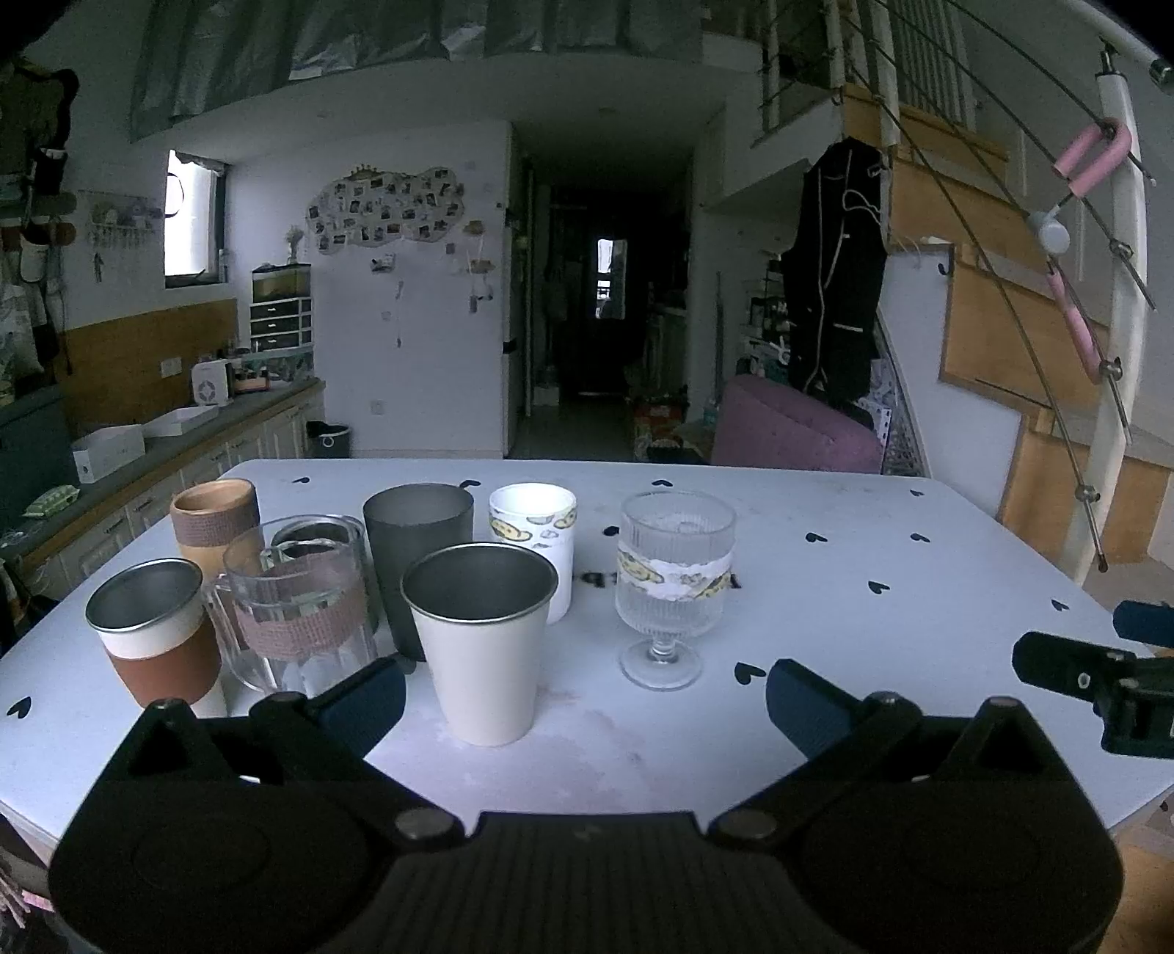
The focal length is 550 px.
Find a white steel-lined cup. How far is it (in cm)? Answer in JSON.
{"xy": [480, 646], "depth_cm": 25.2}
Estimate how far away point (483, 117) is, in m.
2.10
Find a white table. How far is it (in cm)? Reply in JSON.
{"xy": [844, 586], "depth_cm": 47.3}
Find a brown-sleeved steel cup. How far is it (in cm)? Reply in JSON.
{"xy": [154, 638], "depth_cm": 21.6}
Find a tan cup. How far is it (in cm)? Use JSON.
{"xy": [213, 518], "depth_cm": 30.2}
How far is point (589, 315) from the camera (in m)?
4.13
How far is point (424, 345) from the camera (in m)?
2.71
